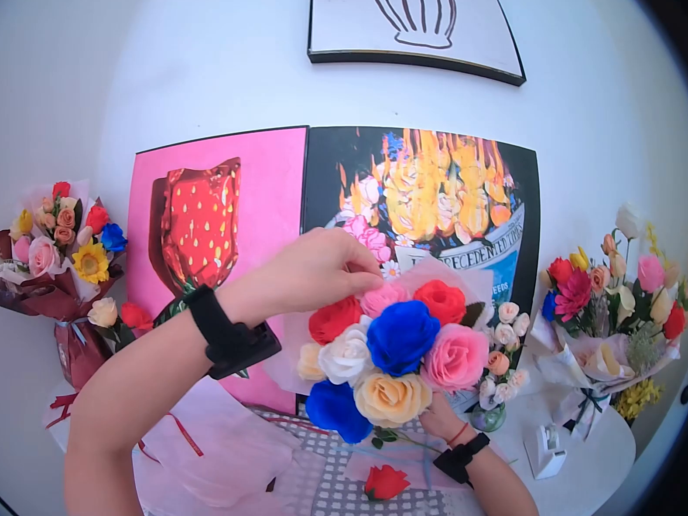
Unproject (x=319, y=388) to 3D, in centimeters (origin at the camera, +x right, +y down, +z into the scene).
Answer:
(-1.9, 11.3, 21.4)

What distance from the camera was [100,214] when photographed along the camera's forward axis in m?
0.354

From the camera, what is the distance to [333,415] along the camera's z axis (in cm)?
20.1

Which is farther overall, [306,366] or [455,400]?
[455,400]

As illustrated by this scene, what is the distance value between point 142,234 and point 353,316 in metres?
0.524

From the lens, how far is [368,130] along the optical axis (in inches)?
17.19

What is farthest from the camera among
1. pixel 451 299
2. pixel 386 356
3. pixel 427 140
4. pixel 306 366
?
pixel 427 140

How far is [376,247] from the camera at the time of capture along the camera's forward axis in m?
0.456

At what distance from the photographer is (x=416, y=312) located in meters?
0.201

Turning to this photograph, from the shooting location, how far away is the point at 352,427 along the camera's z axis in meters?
0.197

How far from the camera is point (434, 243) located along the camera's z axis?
0.447m

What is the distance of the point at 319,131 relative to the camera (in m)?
0.445

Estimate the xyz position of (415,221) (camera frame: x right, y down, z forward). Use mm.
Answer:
(122, -61, 445)

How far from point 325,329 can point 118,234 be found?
1.550 ft

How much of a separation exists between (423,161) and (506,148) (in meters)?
0.182

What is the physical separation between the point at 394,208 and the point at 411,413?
1.108 ft

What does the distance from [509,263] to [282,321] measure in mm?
421

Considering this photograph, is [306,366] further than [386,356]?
Yes

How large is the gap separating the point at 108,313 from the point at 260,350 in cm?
41.1

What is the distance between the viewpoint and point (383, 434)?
42.5cm

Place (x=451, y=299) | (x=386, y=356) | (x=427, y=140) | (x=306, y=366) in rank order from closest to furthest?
(x=386, y=356) < (x=451, y=299) < (x=306, y=366) < (x=427, y=140)

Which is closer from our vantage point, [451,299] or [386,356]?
[386,356]

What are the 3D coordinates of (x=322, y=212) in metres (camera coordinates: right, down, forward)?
(-0.037, -0.078, 0.459)
